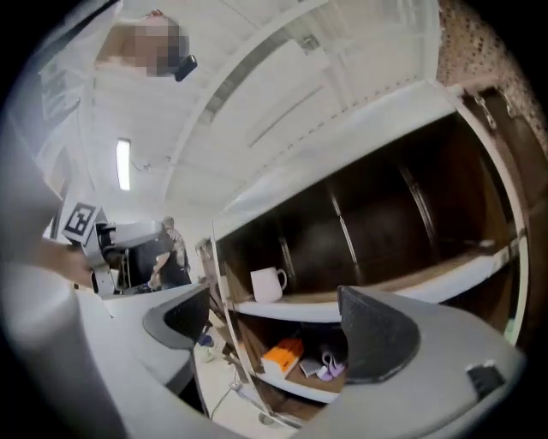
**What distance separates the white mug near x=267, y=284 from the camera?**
About 34.2 centimeters from the camera.

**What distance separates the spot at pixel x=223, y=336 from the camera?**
About 42.0 centimeters from the camera.

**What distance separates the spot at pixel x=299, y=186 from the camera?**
About 23.6 centimeters from the camera.

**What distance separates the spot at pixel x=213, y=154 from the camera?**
About 218.5 centimeters from the camera.

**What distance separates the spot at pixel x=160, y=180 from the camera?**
About 223.8 centimeters from the camera.

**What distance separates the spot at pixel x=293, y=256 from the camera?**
About 73.0 centimeters from the camera.

